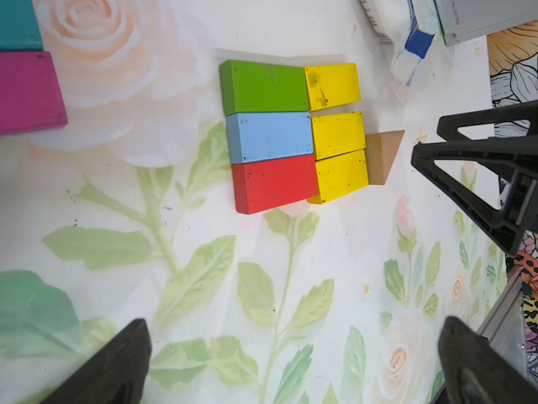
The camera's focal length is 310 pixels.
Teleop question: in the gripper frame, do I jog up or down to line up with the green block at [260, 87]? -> Move up.
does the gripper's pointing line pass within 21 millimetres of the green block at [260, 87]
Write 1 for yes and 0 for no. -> 0
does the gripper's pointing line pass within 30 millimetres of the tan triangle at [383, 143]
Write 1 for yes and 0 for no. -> 0
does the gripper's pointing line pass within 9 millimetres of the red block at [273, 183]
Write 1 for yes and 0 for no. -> 0
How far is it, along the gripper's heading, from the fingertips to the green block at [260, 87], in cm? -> About 13.7 centimetres along the axis.
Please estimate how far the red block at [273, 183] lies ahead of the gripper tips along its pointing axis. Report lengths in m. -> Roughly 0.113 metres ahead of the tips.
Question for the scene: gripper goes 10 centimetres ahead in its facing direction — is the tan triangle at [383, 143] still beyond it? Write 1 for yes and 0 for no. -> 1
